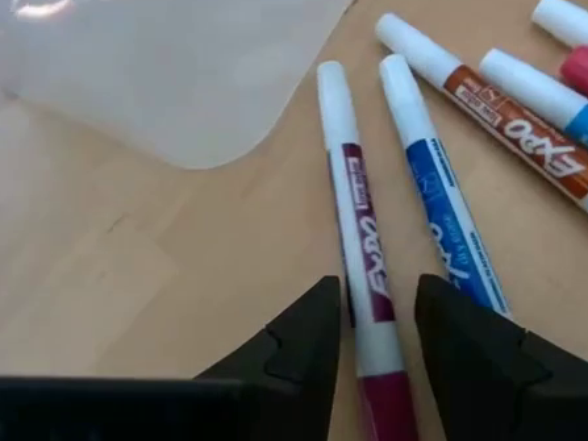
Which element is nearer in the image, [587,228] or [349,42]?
[587,228]

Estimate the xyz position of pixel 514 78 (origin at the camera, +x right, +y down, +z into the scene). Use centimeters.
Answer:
(6.1, -3.9, 11.2)

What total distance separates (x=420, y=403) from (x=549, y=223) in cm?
5.4

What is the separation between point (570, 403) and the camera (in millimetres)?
44

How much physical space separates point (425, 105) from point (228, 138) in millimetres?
59

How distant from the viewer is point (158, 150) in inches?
5.29

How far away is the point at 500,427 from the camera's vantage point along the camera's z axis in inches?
2.33

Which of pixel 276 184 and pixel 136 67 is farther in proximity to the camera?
pixel 136 67

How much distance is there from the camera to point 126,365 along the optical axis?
0.12m

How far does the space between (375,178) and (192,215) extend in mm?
54

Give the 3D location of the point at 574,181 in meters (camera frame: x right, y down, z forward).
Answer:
(0.067, -0.009, 0.096)

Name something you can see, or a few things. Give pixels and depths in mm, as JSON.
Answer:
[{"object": "dark red marker", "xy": [351, 224], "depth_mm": 106}, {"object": "blue marker", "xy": [442, 217], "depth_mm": 100}]

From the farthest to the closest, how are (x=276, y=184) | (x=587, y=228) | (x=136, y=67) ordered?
(x=136, y=67) → (x=276, y=184) → (x=587, y=228)

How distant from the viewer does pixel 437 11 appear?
13.1cm

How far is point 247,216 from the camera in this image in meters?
0.12

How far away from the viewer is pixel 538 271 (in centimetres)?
9.9

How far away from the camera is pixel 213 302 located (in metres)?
0.12

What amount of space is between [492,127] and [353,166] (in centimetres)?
3.8
